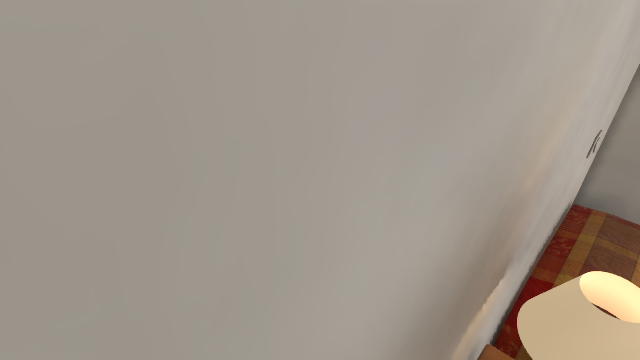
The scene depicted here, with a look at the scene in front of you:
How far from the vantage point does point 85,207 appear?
0.327 ft

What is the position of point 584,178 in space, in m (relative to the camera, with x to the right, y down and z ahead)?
(1.161, -0.007, 1.905)

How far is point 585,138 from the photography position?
3.595ft

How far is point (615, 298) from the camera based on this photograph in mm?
741

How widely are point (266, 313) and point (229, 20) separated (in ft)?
0.41

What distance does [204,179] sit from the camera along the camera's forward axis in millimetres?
125

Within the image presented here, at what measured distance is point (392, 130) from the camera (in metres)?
0.21

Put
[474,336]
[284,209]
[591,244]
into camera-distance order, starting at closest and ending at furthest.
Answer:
[284,209] < [474,336] < [591,244]

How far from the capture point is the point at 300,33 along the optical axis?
0.13 m

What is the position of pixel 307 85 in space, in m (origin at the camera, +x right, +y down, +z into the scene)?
(-0.004, -0.032, 0.145)

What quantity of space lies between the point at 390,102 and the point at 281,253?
83mm

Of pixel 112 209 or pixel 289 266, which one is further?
pixel 289 266

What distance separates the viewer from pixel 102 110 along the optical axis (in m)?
0.09

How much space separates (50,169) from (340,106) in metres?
0.10

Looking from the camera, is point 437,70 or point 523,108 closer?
point 437,70

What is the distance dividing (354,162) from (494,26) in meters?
0.14

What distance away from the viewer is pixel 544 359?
67.7 cm

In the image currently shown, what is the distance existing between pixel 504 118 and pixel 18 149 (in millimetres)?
361

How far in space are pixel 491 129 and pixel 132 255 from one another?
1.009 feet

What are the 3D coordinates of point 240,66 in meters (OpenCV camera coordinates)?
(-0.022, -0.031, 0.119)

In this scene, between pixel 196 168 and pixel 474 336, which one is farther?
pixel 474 336

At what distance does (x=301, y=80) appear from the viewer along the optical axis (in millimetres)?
141

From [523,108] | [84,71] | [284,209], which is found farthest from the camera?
[523,108]
